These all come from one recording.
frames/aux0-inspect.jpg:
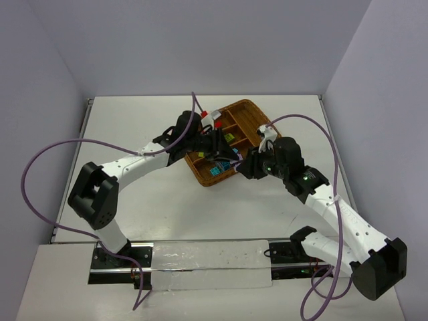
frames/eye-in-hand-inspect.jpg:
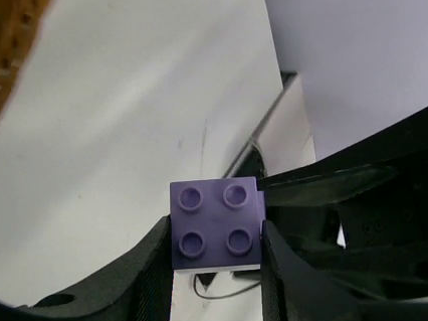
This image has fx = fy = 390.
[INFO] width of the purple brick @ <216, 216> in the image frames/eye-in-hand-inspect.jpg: 3.0 centimeters
